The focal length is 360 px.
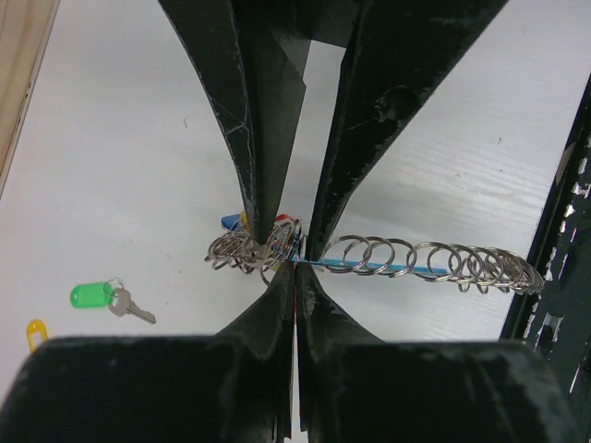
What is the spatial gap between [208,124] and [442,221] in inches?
8.63

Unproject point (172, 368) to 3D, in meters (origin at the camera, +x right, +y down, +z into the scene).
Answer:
(-0.011, 0.013, 0.032)

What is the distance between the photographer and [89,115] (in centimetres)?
35.7

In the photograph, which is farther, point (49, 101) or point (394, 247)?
point (49, 101)

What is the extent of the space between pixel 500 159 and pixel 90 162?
1.211 feet

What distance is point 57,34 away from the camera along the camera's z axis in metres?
0.371

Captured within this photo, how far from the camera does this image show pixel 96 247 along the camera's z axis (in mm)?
347

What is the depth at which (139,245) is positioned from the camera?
337 millimetres

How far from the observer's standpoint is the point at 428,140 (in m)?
0.284

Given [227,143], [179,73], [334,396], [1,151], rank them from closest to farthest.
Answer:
1. [334,396]
2. [227,143]
3. [179,73]
4. [1,151]

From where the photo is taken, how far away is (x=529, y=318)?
262 millimetres

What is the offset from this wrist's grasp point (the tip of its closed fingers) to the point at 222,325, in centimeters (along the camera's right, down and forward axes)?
(-6.7, 7.2, 16.6)

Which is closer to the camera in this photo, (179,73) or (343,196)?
(343,196)

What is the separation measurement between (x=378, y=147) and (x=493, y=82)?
0.802ft

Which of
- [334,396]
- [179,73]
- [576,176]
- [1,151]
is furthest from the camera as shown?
[1,151]

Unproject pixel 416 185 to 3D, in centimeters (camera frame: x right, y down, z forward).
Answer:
(9.1, -2.8, 28.5)

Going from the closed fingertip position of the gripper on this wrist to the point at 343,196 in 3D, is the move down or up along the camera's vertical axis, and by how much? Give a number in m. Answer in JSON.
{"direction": "up", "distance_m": 0.026}

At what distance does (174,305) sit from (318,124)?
20.6 cm

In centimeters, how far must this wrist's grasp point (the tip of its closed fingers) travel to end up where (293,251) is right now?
0.7

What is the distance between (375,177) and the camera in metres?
0.291

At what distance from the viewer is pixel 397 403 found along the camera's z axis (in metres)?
0.030

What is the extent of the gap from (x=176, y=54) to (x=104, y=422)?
0.369 metres

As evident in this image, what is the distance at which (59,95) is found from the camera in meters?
0.366

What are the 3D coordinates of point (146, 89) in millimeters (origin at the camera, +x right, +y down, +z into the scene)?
(-149, -126, 344)

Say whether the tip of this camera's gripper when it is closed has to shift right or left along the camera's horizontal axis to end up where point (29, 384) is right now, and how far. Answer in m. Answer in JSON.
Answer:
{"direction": "left", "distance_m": 0.021}

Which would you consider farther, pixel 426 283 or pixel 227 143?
pixel 426 283

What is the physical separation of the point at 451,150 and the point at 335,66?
0.388 feet
